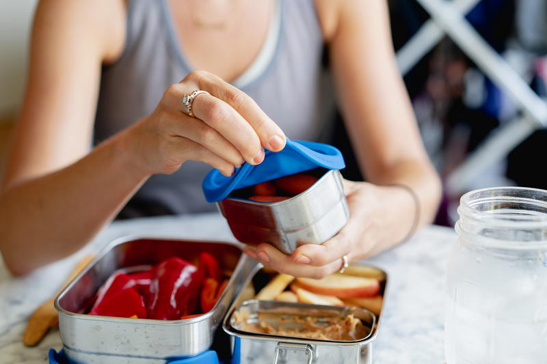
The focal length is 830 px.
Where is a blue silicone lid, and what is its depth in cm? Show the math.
Location: (191, 360)
Endpoints: (48, 357), (217, 358)
Apparent size = √((217 − 48)² + (358 − 357)²) = 169 px
Real size ≈ 12.4 cm
Depth = focal length × real size ÷ apparent size = 830 × 12.4 ÷ 169 = 60.9 cm
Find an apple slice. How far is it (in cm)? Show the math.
Location: (342, 285)
Endpoints: (296, 281), (379, 287)
Apparent size = √((379 − 296)² + (287 − 281)²) = 83 px
Real size ≈ 7.1 cm
Depth = focal length × real size ÷ apparent size = 830 × 7.1 ÷ 83 = 71.0 cm
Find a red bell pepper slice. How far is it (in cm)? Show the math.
Location: (174, 289)
Endpoints: (161, 319), (185, 261)
Apparent size = √((185 − 161)² + (319 − 261)²) = 63 px
Real size ≈ 5.1 cm
Depth = focal length × real size ÷ apparent size = 830 × 5.1 ÷ 63 = 67.2 cm
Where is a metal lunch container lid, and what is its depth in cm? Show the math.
Location: (274, 168)
Endpoints: (203, 188), (337, 149)
Apparent size = √((337 − 203)² + (188 − 149)²) = 140 px
Real size ≈ 10.4 cm
Depth = focal length × real size ÷ apparent size = 830 × 10.4 ÷ 140 = 61.7 cm
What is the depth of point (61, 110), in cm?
87.4
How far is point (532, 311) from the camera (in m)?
0.559
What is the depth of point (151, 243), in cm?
76.8
